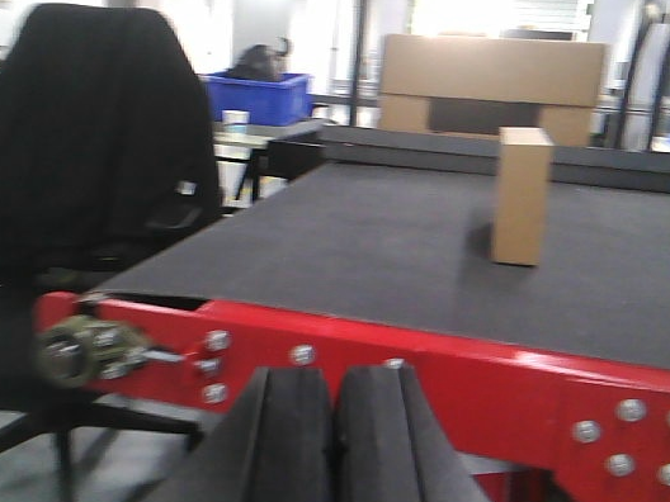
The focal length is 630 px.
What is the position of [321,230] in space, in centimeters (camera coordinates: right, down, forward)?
(-1.8, -2.9, 86.5)

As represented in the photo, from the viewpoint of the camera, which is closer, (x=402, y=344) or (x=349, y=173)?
(x=402, y=344)

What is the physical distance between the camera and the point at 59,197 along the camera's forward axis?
1.32 m

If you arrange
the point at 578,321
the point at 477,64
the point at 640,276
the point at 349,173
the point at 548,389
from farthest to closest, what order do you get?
1. the point at 477,64
2. the point at 349,173
3. the point at 640,276
4. the point at 578,321
5. the point at 548,389

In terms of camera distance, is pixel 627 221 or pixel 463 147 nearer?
pixel 627 221

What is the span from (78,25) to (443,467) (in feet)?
4.79

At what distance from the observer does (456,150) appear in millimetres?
1408

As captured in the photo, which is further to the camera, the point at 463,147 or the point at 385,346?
the point at 463,147

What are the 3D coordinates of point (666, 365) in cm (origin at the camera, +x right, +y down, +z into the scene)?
(26.6, 9.2, 51.3)

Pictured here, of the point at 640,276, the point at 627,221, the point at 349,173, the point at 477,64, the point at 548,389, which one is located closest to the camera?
the point at 548,389

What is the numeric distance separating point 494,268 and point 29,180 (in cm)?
103.9

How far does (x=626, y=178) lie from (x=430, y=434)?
1374 millimetres

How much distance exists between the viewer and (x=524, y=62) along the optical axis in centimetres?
146.9

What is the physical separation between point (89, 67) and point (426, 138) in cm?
75.8

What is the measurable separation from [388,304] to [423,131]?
103.4 centimetres

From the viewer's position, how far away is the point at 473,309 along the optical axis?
1.994ft

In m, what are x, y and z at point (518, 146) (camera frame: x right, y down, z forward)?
(0.207, -0.118, 0.709)

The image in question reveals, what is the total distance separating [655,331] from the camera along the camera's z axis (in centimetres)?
58.1

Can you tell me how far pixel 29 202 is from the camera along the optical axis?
4.360 ft

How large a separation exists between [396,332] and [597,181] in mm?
933

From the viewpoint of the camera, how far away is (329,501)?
8.0 centimetres

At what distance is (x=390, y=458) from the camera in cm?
8.5

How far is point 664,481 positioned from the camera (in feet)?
1.57
